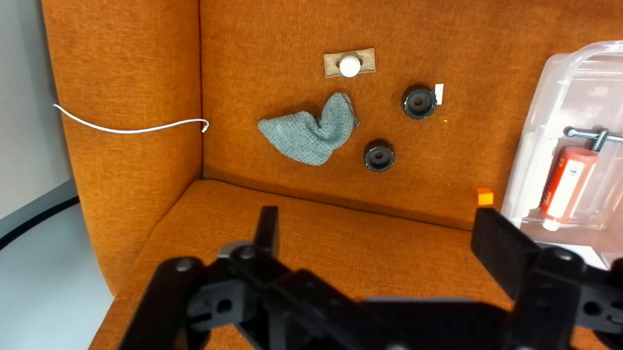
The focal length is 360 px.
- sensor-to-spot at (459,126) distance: 67.8cm
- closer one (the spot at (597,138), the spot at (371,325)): The spot at (371,325)
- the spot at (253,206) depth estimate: 73.5cm
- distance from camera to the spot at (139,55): 56.9cm
